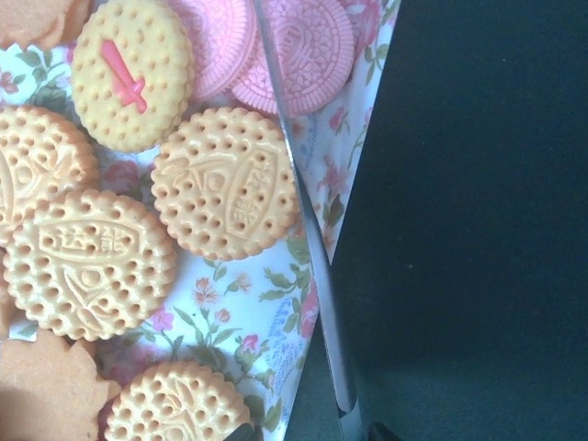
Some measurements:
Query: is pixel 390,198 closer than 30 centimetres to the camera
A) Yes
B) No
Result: A) Yes
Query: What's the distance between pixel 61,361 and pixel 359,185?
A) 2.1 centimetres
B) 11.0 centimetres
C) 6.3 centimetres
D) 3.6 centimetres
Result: B) 11.0 centimetres
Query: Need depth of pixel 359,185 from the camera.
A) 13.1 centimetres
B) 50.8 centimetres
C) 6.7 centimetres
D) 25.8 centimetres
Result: A) 13.1 centimetres
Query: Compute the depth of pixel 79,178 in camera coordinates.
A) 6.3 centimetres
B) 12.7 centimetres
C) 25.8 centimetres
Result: B) 12.7 centimetres
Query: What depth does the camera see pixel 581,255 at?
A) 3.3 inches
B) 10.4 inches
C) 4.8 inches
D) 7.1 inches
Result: C) 4.8 inches
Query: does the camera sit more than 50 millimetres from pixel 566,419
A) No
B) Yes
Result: B) Yes
